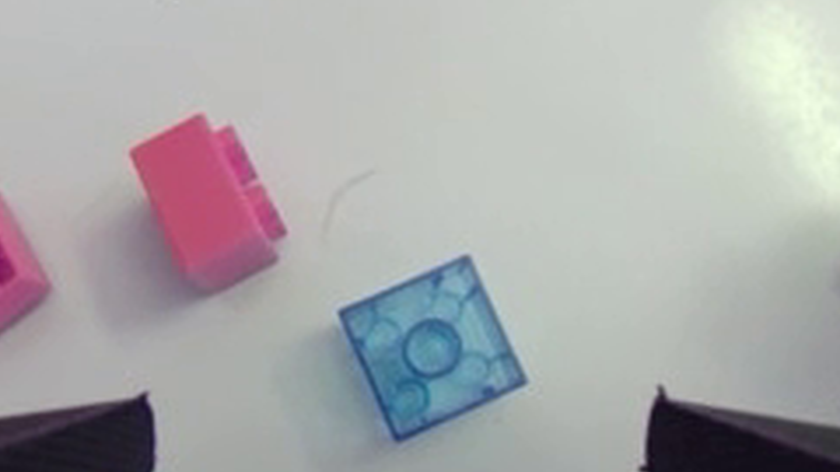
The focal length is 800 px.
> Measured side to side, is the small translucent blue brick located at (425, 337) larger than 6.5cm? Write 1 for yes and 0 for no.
0
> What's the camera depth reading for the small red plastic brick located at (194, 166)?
About 16.8cm.
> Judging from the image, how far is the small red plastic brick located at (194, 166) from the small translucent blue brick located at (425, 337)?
approx 6.2cm
